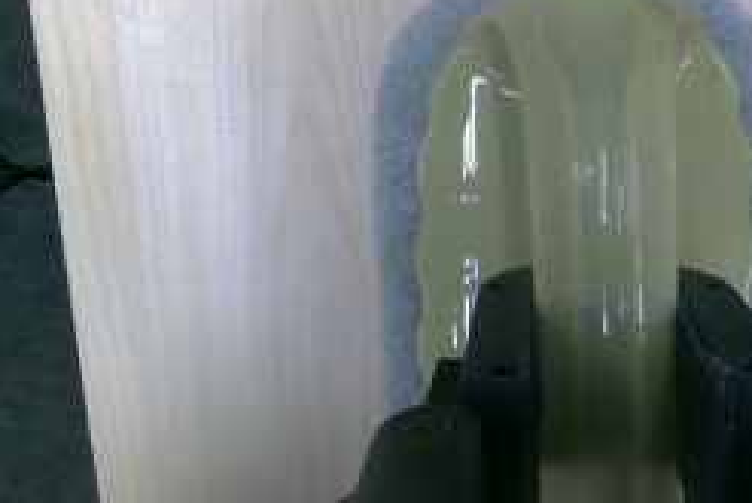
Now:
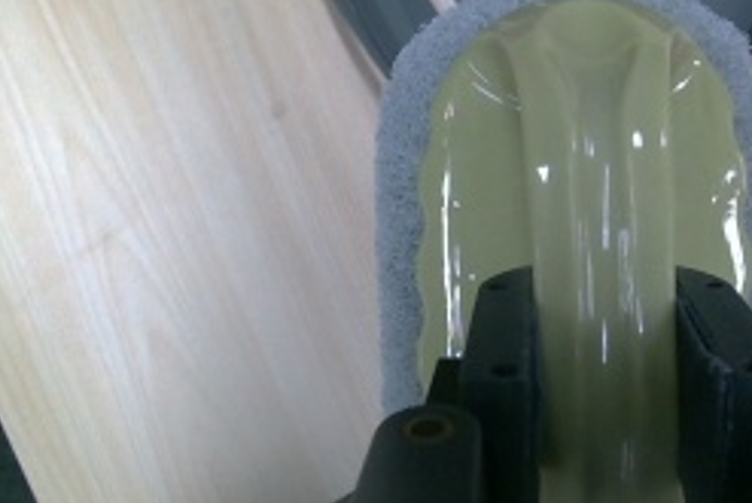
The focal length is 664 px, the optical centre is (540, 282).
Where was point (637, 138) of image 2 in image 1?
moved
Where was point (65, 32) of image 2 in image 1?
out of view
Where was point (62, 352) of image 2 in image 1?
[163, 91]
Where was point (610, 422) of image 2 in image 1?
moved
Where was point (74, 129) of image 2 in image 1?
out of view
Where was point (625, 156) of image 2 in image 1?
moved
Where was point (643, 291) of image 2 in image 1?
moved
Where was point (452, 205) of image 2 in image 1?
moved
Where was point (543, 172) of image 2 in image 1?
moved
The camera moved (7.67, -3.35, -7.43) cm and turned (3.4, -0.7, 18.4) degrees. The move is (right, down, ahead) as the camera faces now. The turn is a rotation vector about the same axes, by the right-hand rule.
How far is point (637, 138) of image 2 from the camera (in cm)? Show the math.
Match in image 1: it moved, so can't triangulate
Estimated depth ≈ 9.4 cm
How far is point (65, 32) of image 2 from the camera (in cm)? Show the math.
Match in image 1: out of view, so can't triangulate
Estimated depth ≈ 24.9 cm
